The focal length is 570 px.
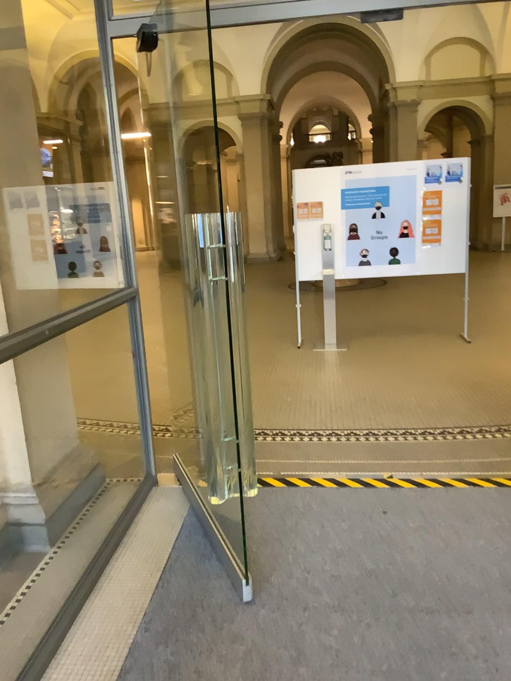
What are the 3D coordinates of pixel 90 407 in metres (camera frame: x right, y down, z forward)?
(-1.31, 0.59, 4.52)

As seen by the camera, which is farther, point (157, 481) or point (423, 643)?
point (157, 481)

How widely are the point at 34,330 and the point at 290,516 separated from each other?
61.9 inches

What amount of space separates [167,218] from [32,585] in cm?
196

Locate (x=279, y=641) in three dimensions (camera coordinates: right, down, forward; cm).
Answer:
(9, 111, 204)

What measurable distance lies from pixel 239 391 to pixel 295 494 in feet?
3.71

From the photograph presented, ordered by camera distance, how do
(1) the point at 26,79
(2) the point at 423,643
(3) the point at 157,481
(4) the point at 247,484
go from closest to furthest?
(2) the point at 423,643 < (4) the point at 247,484 < (1) the point at 26,79 < (3) the point at 157,481

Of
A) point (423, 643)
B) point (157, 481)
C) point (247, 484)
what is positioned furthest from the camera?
point (157, 481)

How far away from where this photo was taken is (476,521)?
272cm

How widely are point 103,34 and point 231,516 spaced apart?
2.44 meters

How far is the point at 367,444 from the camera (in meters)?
3.66

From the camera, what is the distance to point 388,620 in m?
2.11

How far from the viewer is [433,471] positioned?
3.24 m

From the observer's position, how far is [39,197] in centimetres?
281

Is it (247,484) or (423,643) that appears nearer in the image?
(423,643)

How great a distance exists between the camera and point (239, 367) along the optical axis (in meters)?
2.17

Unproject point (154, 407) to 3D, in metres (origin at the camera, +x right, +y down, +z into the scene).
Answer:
(-0.60, 0.44, 3.39)

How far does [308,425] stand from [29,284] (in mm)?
2127

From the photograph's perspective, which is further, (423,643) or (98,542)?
(98,542)

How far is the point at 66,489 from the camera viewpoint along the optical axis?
9.60ft

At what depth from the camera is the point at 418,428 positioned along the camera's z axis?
385cm

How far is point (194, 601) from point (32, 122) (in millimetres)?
2312

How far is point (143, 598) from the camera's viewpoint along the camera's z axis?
2.30 m
